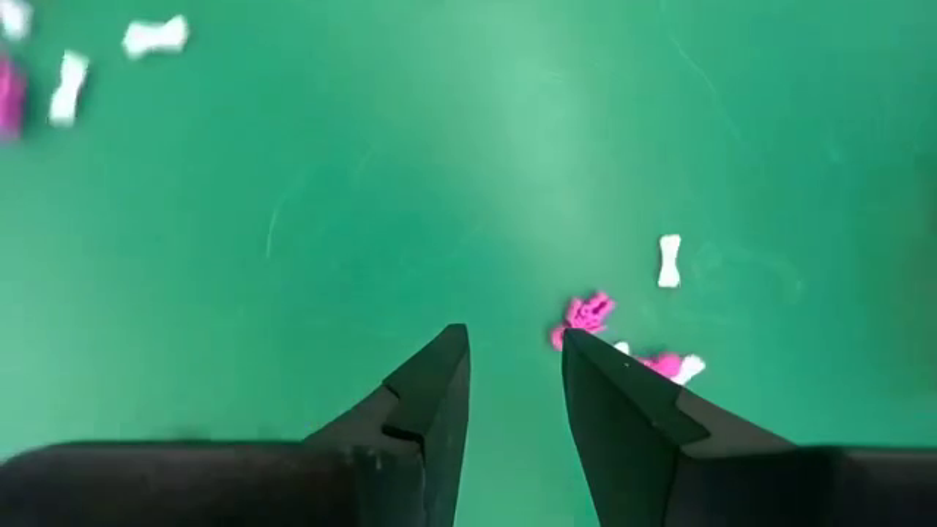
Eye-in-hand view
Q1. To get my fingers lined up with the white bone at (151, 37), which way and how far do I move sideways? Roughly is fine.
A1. Roughly 17 cm left.

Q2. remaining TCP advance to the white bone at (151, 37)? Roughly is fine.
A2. 15 cm or so.

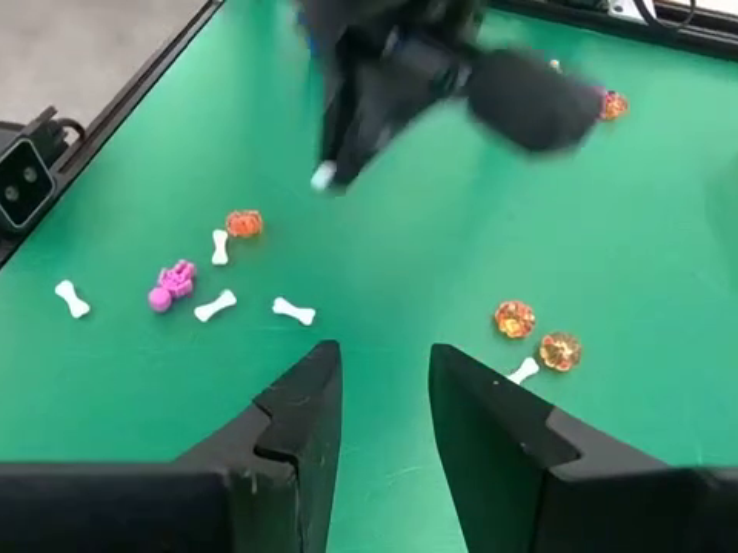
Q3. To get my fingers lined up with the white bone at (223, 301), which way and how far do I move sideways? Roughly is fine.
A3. Roughly 8 cm left.

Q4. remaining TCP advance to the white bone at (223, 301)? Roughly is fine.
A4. 18 cm or so.

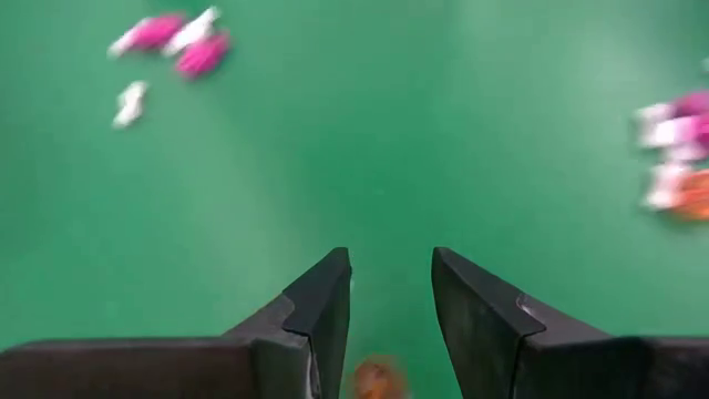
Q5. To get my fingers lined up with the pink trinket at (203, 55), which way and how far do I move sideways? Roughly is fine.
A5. Roughly 11 cm left.

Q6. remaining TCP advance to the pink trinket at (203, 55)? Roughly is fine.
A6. 16 cm or so.

